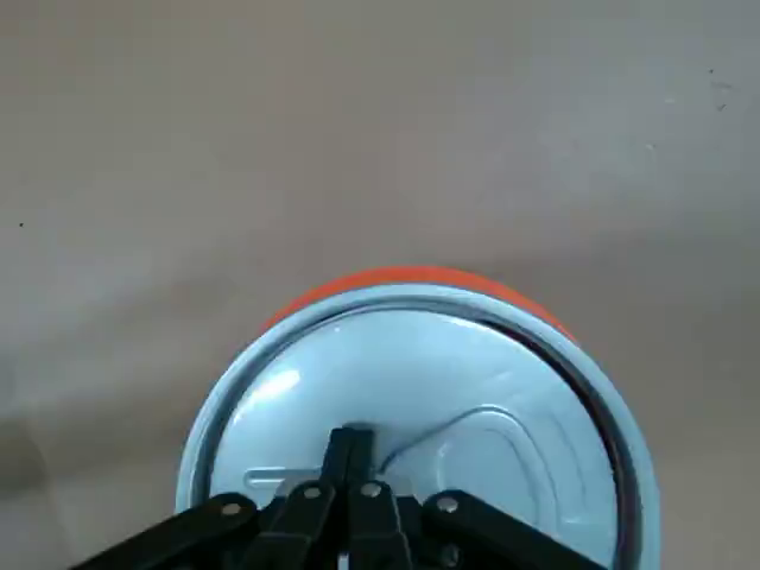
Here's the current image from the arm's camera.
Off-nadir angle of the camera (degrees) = 4
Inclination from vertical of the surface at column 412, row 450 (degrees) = 89
